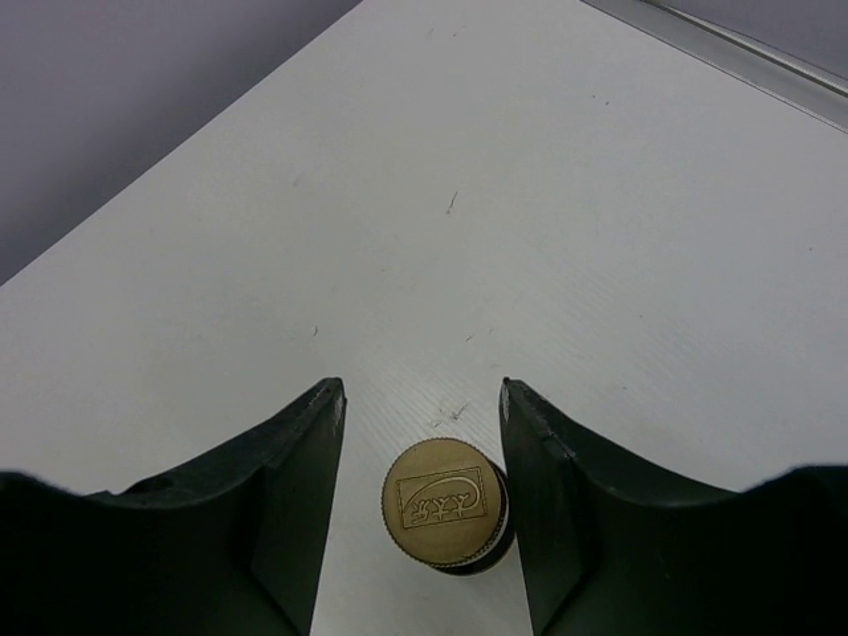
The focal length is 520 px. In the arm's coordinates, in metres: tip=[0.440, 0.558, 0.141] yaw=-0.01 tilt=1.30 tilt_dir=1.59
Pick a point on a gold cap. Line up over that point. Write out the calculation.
Gold cap: at (443, 489)
Where the gripper would land: (454, 464)
Gap right in the image ≈ 0.009 m (measured in the arm's xy plane; from this camera angle, the point appears left of the landing spot)
Gap up in the image ≈ -0.030 m
Image right, in the arm's axes = (cos(yaw), sin(yaw)) = (cos(-0.01), sin(-0.01)) = (1.000, -0.010)
Image up, in the arm's axes = (-sin(yaw), cos(yaw)) = (0.010, 1.000)
Move = gap right * image right + gap up * image up = 0.009 * (1.000, -0.010) + (-0.030) * (0.010, 1.000) = (0.009, -0.030) m
New position = tip + move = (0.440, 0.558) + (0.009, -0.030) = (0.449, 0.528) m
Length of the move = sqrt(0.009^2 + (-0.030)^2) = 0.031 m
Lined up to begin with (within 0.02 m)? 0.031 >= 0.02, so no
